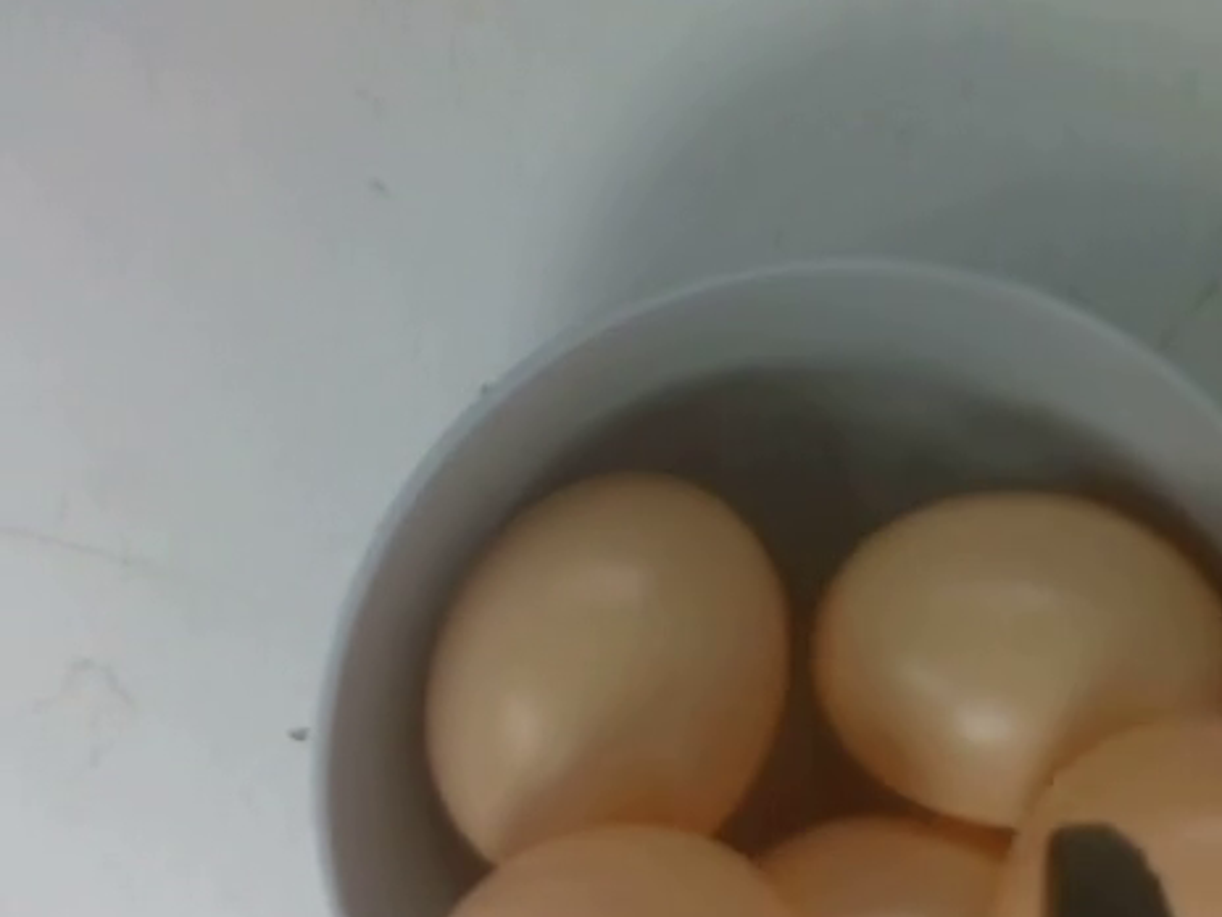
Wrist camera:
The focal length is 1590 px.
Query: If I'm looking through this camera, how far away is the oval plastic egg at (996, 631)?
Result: It's 7.5in away.
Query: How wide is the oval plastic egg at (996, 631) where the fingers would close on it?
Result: Around 1.9in across.
